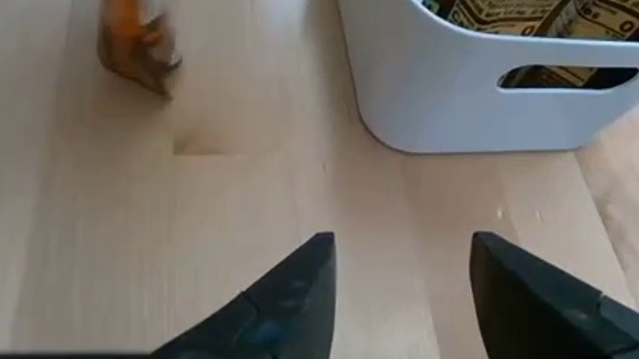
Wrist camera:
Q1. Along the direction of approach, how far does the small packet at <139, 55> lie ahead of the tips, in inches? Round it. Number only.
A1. 4

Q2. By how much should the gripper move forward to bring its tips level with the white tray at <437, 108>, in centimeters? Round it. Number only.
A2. 9

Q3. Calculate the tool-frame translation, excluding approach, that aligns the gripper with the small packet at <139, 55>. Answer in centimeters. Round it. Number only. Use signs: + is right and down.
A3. -10, -3

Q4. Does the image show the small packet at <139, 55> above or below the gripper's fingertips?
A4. above

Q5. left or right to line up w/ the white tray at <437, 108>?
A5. right

